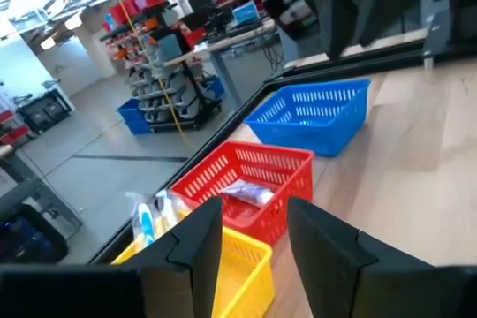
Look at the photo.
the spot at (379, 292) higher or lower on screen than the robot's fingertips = lower
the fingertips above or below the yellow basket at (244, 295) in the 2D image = above
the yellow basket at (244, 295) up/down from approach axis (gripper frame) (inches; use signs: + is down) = 4.0
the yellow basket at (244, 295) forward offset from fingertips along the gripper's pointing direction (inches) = 2.4
